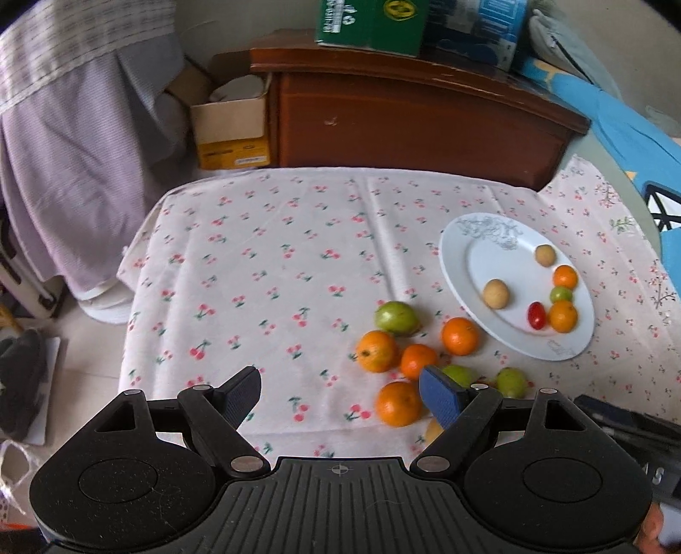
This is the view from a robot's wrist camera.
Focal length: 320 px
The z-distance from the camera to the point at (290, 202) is 35.1 cm.
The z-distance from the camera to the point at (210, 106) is 40.9 cm.
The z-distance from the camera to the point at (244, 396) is 11.8 cm.
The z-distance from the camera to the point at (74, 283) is 42.5 cm.
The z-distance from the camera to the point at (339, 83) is 30.6 cm.
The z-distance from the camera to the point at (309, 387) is 22.3 cm.
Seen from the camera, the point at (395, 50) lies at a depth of 26.8 cm.
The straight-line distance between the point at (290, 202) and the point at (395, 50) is 21.6 cm.
